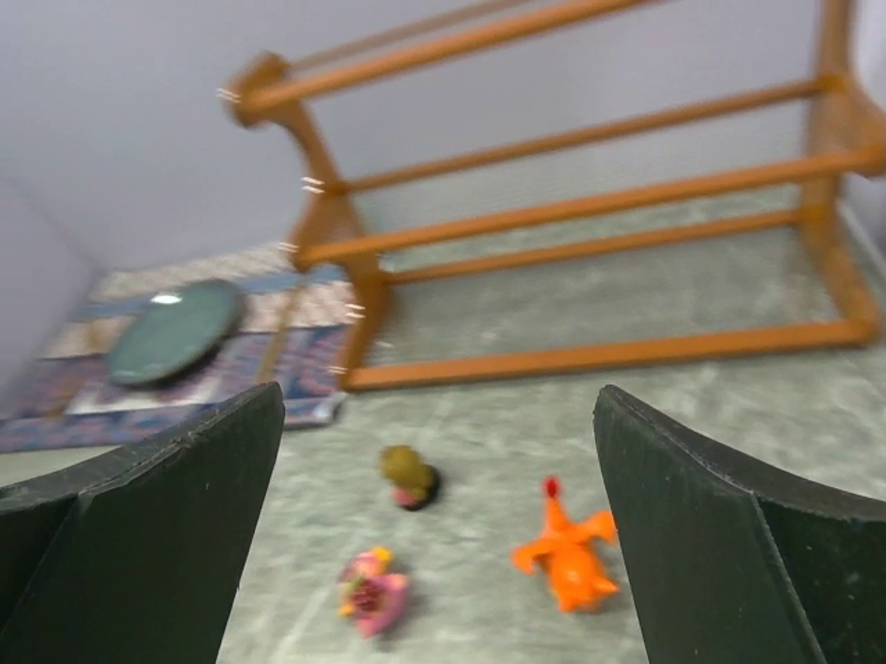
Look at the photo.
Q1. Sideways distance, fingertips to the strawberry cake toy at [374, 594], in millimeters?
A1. Left by 51 mm.

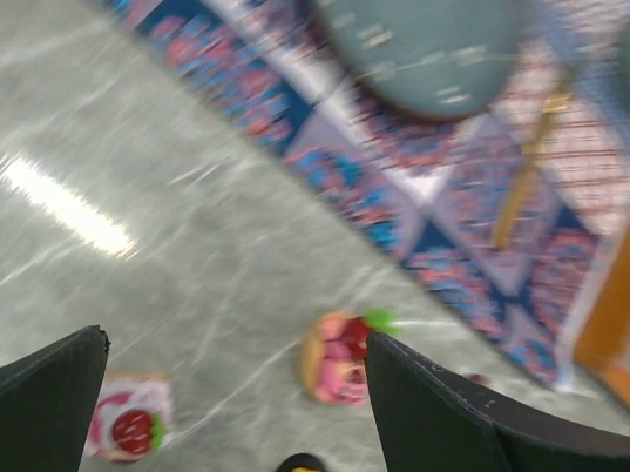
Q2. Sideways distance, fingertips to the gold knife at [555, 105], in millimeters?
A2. Right by 278 mm.

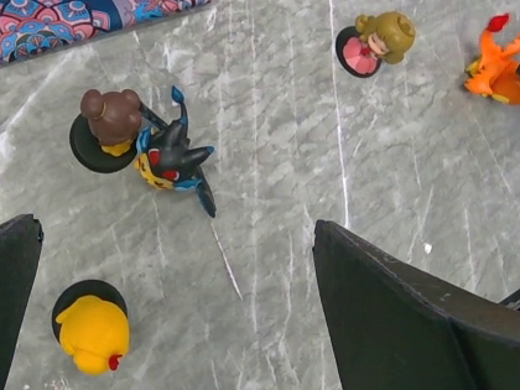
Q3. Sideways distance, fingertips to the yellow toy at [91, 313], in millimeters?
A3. Left by 51 mm.

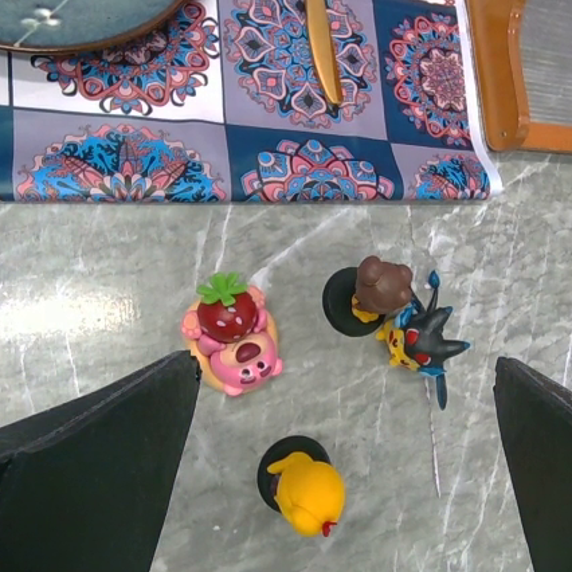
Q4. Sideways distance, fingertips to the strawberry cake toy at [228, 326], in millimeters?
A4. Left by 66 mm.

